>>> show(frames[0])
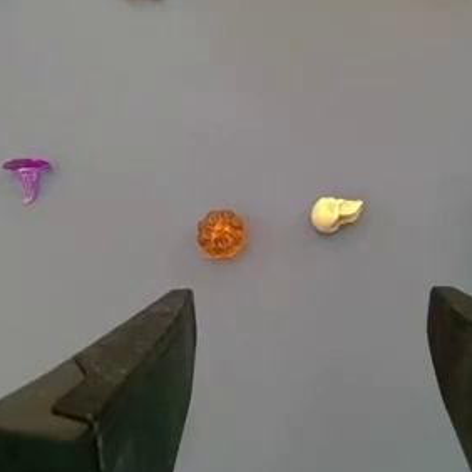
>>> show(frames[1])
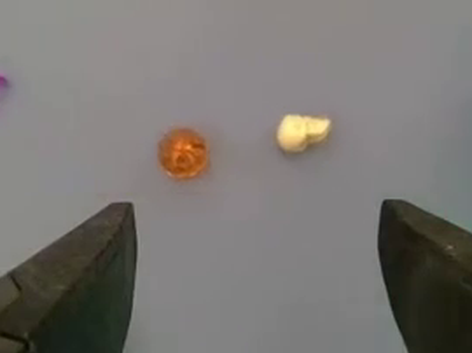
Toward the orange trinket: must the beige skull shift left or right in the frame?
Left.
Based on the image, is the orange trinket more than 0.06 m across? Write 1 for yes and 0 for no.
0
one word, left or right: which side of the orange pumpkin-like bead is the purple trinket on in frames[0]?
Left.
